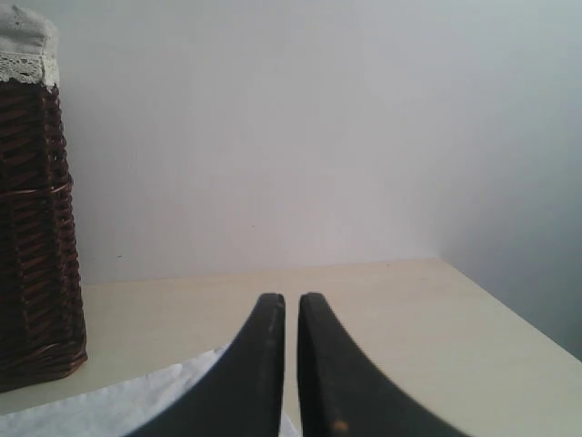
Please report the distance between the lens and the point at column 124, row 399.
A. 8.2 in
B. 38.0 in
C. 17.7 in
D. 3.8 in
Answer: C. 17.7 in
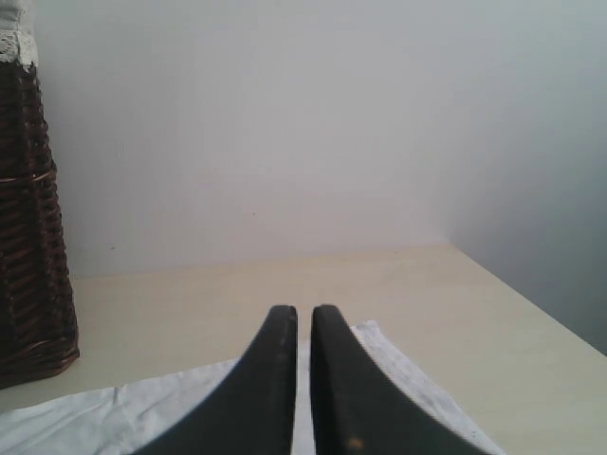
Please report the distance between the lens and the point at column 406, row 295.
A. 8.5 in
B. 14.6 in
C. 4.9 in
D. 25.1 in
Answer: D. 25.1 in
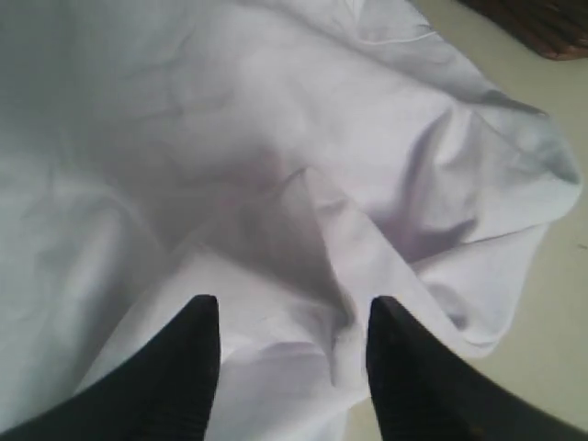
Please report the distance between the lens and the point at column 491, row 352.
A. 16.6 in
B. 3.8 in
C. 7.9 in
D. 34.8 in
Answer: C. 7.9 in
